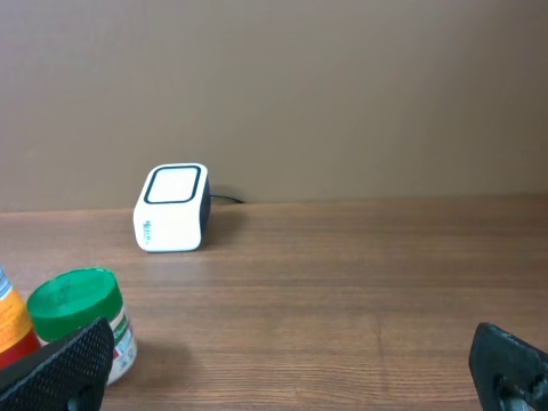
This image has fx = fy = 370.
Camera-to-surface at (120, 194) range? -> 66.4 centimetres
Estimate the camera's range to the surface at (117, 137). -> 61.9 centimetres
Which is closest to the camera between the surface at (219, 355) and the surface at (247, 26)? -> the surface at (219, 355)
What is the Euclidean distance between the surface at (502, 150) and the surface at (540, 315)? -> 32.3 centimetres
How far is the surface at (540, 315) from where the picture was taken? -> 35.4 centimetres
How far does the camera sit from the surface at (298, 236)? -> 53.2 centimetres
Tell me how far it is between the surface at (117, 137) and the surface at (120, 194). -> 10.3 centimetres
